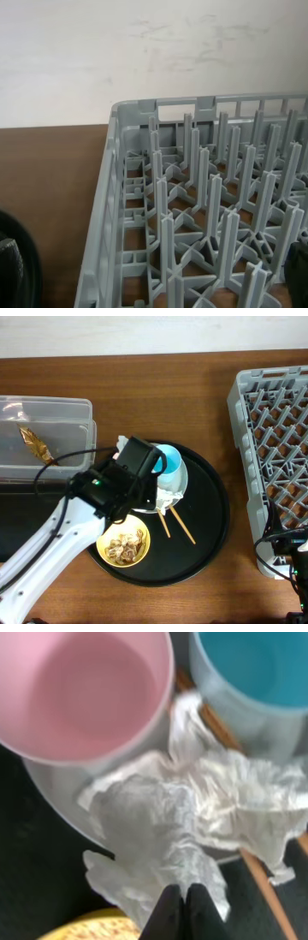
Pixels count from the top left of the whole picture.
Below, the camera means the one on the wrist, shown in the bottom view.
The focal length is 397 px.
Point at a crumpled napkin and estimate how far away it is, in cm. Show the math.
Position in the image: (213, 809)
Opposite edges: (140, 758), (288, 879)
Apparent span = √((288 - 140)² + (879 - 758)²) = 191 px
Actual span ≈ 10.0 cm
Distance = focal length · actual span / apparent span = 397 · 10.0 / 191 = 20.8 cm
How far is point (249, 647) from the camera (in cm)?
23.7
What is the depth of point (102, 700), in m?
0.228
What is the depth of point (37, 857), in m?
0.229
